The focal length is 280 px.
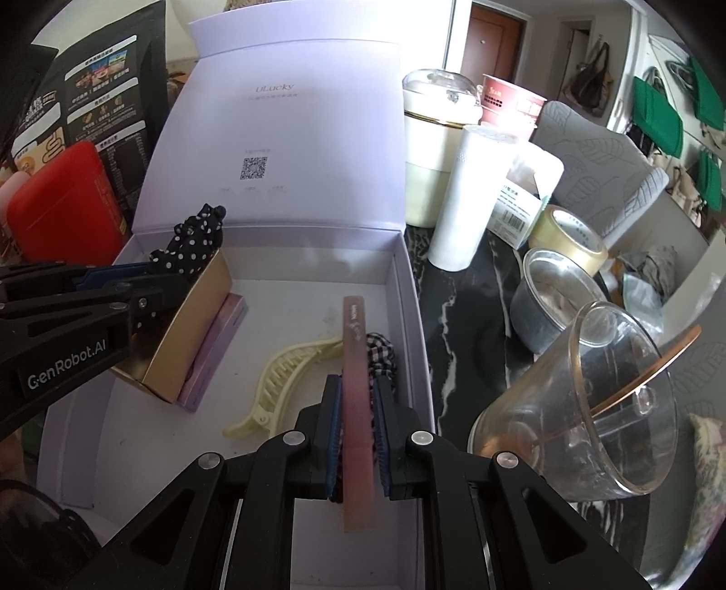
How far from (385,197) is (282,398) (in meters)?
0.146

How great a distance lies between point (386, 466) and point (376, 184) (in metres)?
0.174

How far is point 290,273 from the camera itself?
0.709ft

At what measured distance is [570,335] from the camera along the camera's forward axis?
3.14 inches

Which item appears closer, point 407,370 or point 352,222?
point 407,370

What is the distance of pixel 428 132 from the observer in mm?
196

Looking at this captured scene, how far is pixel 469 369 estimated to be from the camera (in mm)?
191

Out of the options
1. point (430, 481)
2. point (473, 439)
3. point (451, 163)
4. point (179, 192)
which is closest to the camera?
point (430, 481)

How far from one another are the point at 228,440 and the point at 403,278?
0.150 metres

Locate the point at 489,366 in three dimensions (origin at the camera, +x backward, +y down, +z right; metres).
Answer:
(-0.193, 0.043, 0.101)

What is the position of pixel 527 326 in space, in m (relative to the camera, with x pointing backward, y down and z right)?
(-0.187, 0.012, 0.132)

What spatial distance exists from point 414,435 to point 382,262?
0.151 m

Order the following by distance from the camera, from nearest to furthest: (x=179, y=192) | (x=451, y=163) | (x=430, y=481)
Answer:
(x=430, y=481), (x=179, y=192), (x=451, y=163)

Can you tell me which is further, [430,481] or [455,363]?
[455,363]

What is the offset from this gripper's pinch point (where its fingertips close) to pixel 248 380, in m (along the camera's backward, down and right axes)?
(-0.041, 0.010, -0.072)

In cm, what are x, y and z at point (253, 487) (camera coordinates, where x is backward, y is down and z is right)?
(-5.4, 4.3, -2.5)

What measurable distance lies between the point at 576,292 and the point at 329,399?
0.800 feet

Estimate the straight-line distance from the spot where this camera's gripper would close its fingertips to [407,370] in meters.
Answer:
0.032

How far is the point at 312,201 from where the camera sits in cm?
18.0

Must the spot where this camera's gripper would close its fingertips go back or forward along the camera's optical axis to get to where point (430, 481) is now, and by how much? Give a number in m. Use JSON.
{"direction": "back", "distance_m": 0.069}

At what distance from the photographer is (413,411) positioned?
91 mm

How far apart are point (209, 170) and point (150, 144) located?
101 millimetres

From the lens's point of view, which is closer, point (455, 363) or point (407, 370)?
point (407, 370)

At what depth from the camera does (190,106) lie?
177mm

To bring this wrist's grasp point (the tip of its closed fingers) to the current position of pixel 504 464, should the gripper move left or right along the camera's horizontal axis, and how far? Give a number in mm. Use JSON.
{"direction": "right", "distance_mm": 39}

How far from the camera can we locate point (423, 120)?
0.192 metres

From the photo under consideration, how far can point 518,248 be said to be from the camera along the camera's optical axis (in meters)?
0.286
